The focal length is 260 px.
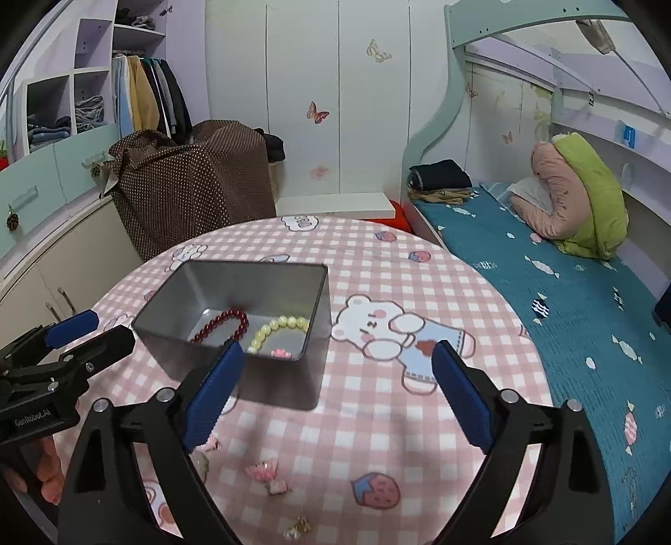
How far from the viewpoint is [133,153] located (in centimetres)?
67.5

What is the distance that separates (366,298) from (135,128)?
3.862 feet

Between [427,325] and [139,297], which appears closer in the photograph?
[427,325]

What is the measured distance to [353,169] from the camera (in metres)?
1.419

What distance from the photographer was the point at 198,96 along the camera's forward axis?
103.9cm

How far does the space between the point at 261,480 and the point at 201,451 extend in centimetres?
5.1

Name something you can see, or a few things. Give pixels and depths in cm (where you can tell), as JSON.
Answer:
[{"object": "teal sheet", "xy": [566, 294]}, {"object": "dark red bead bracelet", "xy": [222, 326]}, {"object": "pale yellow bead bracelet", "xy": [274, 326]}, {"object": "grey metal tin", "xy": [289, 377], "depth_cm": 14.3}]

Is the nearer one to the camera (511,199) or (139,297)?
(139,297)

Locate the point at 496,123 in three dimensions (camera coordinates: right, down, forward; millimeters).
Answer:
(1004, -930, 1186)

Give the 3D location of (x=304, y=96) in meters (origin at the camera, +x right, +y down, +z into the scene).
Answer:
(-0.168, -0.955, 1.159)

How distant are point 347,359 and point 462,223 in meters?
1.048

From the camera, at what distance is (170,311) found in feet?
0.654

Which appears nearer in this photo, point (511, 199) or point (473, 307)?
point (473, 307)

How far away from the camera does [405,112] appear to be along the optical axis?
3.977 ft

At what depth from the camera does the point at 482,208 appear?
1.182 m

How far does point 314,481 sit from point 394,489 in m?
0.051

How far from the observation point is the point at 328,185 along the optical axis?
57.98 inches

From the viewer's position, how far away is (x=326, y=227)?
410mm
